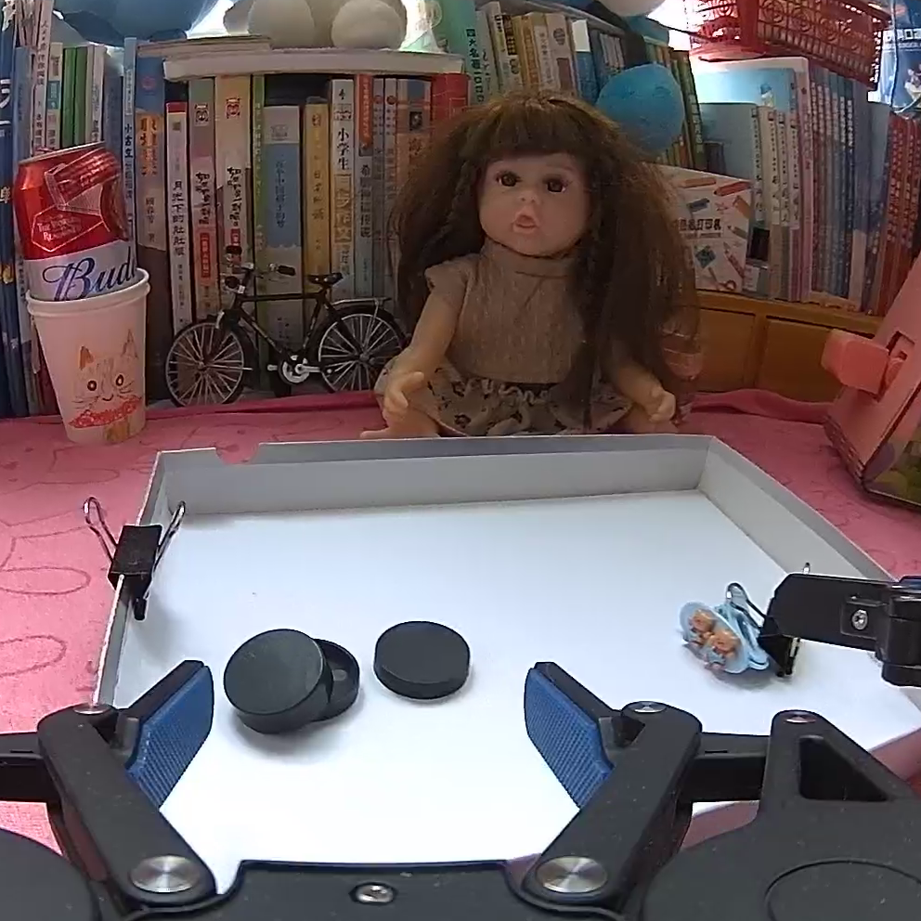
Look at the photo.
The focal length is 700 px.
A curtain is lowered over the photo from its top edge. Which of the doll at (532, 293) or the black disc at (422, 660) gets covered first?
Answer:
the doll
Numbering them 1 and 2 from the right in this photo, which gets number 1, the black disc at (422, 660) or the red can at (73, 213)?
Answer:
the black disc
In a horizontally mirrored copy of this shot, the red can at (73, 213) sits on which side of the black disc at (422, 660), right or left?
Answer:
right
After a horizontal flip of the picture, which one should I tell a viewer is the leftmost, the blue hair clip at (713, 632) or the doll at (532, 293)?
Answer:
the blue hair clip
To set a block down between the toy bicycle at (286, 340) and the blue hair clip at (713, 632) in the image, which side of the blue hair clip at (713, 632) should it go on, left or right?
Answer:
left
If the camera's view of one object were obstructed by the other after lining them up, which would be getting obstructed, the black disc at (422, 660) or the toy bicycle at (286, 340)?
Answer:
the toy bicycle
